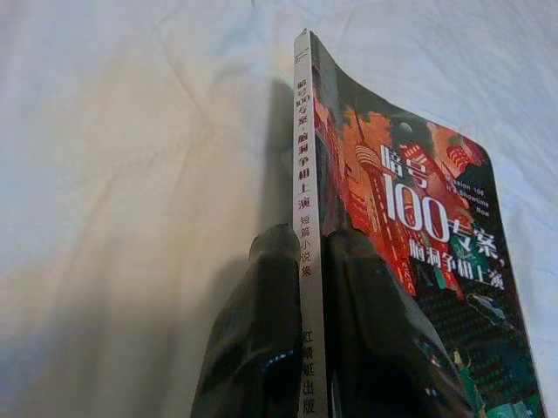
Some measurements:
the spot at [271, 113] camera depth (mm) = 178
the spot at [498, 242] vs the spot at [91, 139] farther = spot at [498, 242]
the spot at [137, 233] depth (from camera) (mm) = 128
